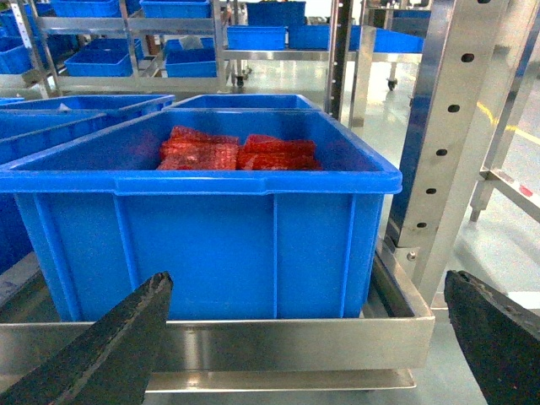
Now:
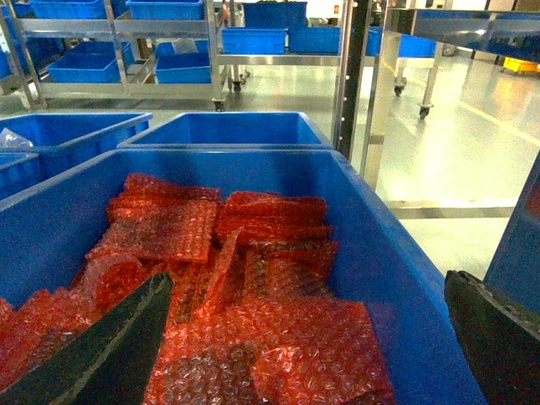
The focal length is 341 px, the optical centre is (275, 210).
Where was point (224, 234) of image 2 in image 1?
[244, 162]
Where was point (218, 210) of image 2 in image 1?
[238, 150]
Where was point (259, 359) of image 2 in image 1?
hidden
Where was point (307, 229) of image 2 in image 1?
[301, 160]
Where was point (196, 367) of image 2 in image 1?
hidden
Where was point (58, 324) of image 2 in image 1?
hidden
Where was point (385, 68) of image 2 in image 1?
[364, 57]
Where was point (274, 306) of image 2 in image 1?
hidden
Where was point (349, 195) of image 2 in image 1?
[328, 130]
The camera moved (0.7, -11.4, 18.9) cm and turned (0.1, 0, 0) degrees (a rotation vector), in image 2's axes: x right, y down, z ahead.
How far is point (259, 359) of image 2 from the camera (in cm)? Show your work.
Match in image 1: hidden, so can't triangulate
Depth: about 22.7 cm
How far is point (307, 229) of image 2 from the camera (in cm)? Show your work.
Match in image 1: (301, 160)
Lens distortion: small
With the camera's turn undone = (301, 160) rotated by (-0.1, 0, 0) degrees = (301, 161)
Parallax in y = 161 - 229 = -68 px
Pixels from centre = 161 - 210 = -49 px
Depth = (focal length * move down - pixels from centre * move ahead) / parallax = (341 * (-11.4) - (-49) * 18.9) / (-68) = (-3887.4 - (-926.1)) / (-68) = -2961.3 / (-68) = 43.5 cm
